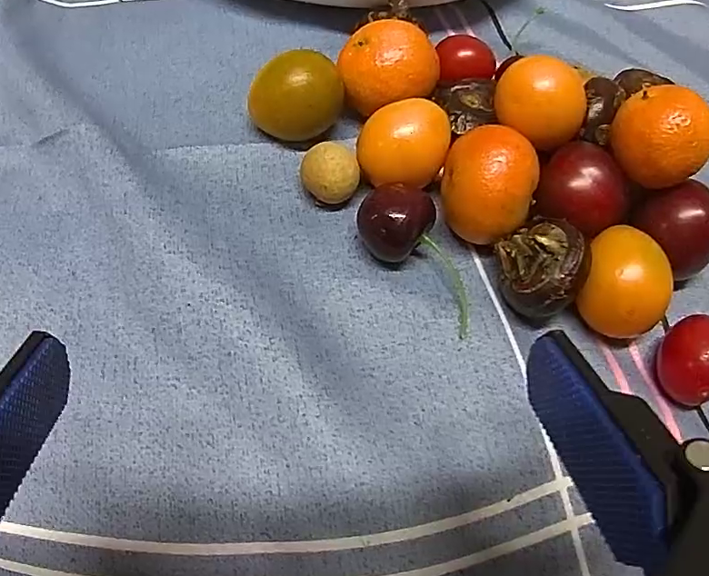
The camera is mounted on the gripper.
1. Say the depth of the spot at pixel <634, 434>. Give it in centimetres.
8.0 cm
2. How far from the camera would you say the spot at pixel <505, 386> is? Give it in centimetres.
17.9 cm
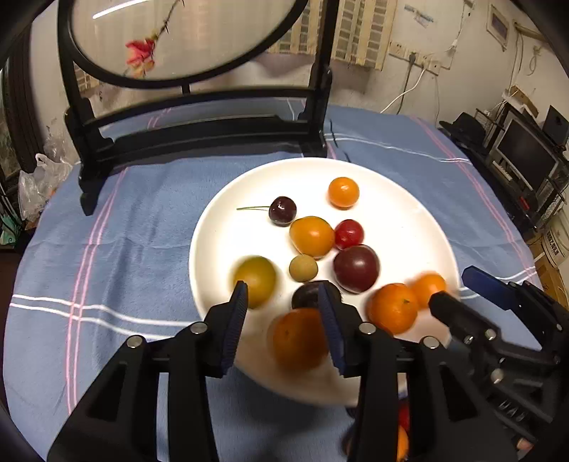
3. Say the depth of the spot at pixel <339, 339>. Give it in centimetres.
7.4 cm
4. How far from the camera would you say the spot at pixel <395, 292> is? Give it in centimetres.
14.5 cm
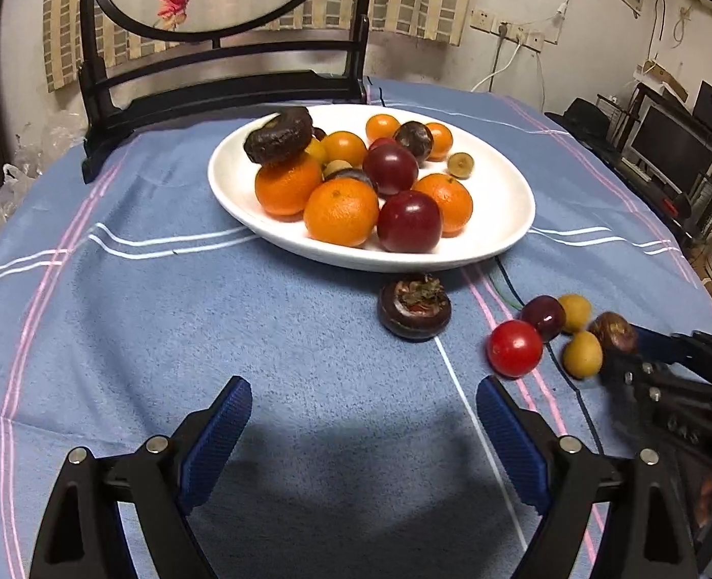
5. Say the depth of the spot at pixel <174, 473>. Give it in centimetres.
5.9 cm
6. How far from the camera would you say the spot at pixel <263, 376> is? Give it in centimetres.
13.7 cm
